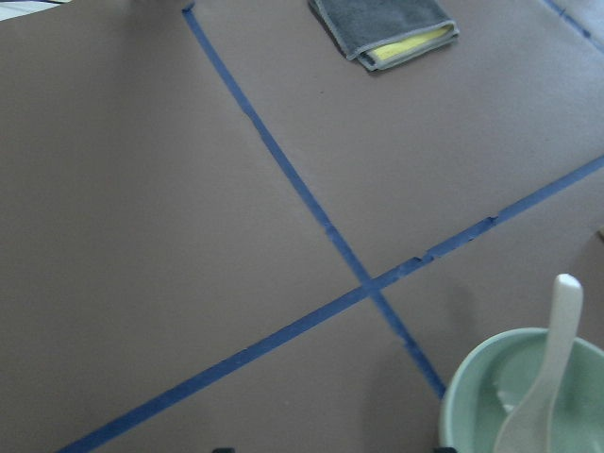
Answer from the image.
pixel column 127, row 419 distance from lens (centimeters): 28.2
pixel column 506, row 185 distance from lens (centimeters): 38.8
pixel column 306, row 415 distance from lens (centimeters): 29.1
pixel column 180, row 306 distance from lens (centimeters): 31.7
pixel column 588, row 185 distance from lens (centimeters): 39.6
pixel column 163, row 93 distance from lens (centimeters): 40.5
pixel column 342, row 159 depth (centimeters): 38.7
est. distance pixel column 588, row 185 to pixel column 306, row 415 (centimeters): 32.1
